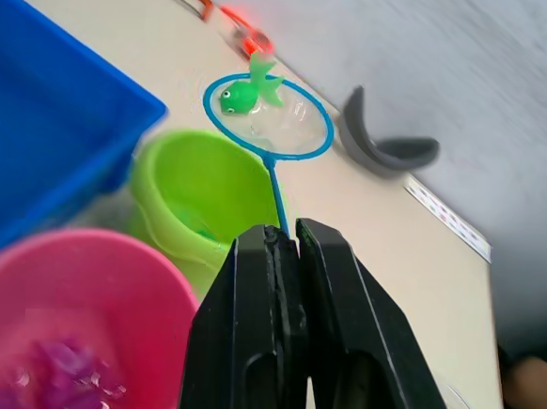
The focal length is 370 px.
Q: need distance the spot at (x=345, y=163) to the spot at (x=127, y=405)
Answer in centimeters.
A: 47 cm.
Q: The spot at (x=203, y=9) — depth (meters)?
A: 0.64 m.
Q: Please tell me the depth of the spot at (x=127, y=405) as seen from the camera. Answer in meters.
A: 0.22 m.
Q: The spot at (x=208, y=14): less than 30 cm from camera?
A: No.
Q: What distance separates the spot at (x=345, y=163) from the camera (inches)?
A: 24 in.
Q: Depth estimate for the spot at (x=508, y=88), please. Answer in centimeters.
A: 63 cm.
